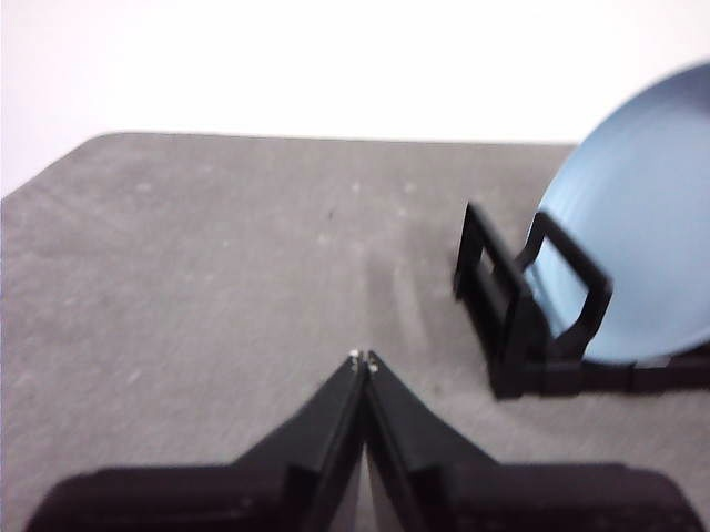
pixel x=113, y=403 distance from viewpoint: 11.4 inches.
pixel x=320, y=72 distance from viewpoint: 28.2 inches.
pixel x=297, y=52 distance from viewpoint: 27.6 inches.
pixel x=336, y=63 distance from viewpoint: 28.0 inches.
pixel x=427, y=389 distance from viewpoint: 12.4 inches.
